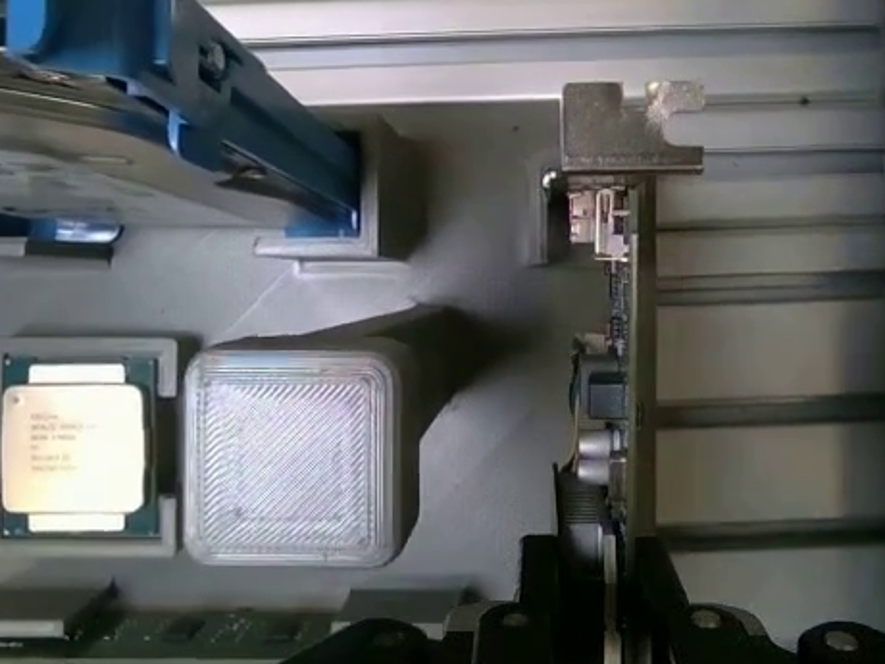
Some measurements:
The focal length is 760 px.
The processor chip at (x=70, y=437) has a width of 0.041 m.
